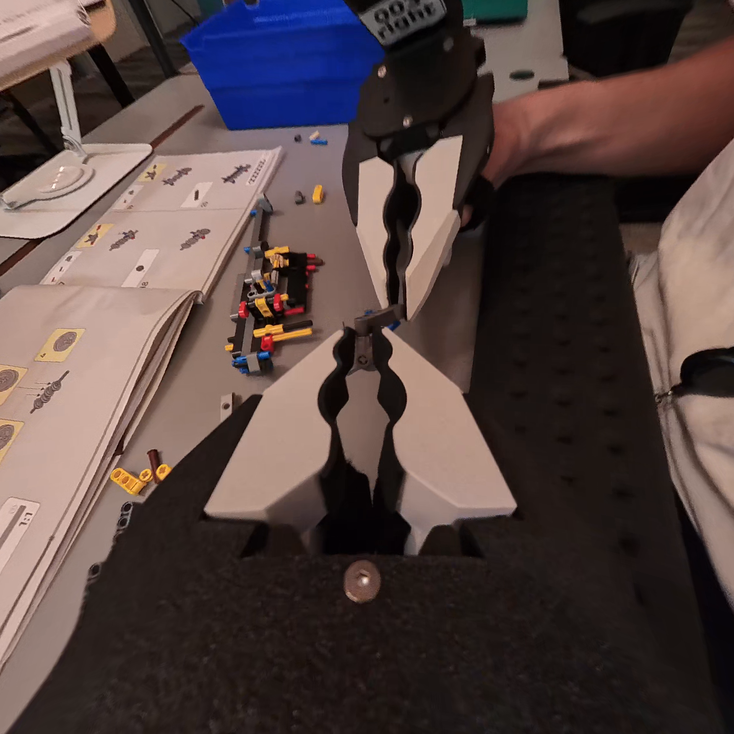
In this image, which is closer: point <323, 192> or point <25, 481>?
Answer:
Point <25, 481> is closest.
What distance separates point <569, 463> from the camera (cm)?
Answer:
Looks like 15.7 centimeters.
Tell me how far into the scene point <277, 91> sits, measured from the camera. Measure in cm.
Answer:
Approximately 41.8 centimeters.
i need the depth for point <364, 461>
Measure in cm.
Answer:
That's 19.0 centimeters.
dist point <323, 192> to point <364, 461> (cm)?
Answer:
It comes to 30.8 centimeters.
